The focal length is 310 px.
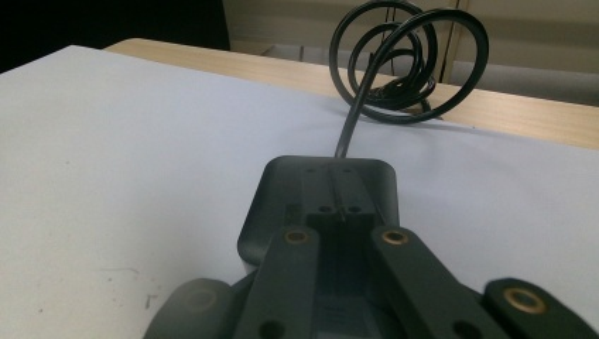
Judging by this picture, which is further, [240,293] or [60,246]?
[60,246]

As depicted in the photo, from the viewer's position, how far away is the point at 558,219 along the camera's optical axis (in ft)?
0.564

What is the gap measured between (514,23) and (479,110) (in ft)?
3.469

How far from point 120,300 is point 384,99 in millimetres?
239

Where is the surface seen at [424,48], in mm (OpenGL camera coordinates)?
(106, 103, -257)

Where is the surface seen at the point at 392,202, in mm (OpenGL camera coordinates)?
(32, -11, -103)

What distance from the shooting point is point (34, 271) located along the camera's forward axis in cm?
18.0

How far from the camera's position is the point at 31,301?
167mm

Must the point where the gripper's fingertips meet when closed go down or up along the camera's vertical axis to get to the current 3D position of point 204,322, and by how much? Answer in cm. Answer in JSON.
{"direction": "down", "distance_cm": 1.7}

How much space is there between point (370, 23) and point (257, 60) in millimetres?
1013

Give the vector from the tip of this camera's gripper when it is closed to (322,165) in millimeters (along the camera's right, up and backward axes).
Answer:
(1, 10, -12)

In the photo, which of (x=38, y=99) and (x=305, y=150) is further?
(x=38, y=99)

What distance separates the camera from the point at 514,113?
11.07 inches

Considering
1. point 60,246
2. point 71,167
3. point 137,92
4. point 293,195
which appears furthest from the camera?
point 137,92

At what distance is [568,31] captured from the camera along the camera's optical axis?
0.999 meters

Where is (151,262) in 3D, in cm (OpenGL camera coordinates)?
(-8.5, -5.3, -17.8)

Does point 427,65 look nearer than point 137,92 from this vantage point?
Yes

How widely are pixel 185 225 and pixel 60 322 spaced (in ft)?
0.253

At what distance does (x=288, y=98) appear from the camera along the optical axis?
30.0 cm

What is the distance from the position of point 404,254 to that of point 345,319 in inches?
1.41

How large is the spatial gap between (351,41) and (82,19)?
0.980 metres

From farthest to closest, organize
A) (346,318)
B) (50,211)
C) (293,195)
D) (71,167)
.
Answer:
(71,167) → (50,211) → (293,195) → (346,318)

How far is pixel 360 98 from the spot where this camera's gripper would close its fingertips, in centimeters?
10.5

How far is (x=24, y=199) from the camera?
9.02 inches

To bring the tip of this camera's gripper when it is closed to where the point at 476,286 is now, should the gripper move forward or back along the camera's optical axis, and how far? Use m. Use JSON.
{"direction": "forward", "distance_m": 0.035}

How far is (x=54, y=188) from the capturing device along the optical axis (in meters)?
0.235

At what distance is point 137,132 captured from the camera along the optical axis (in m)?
0.283
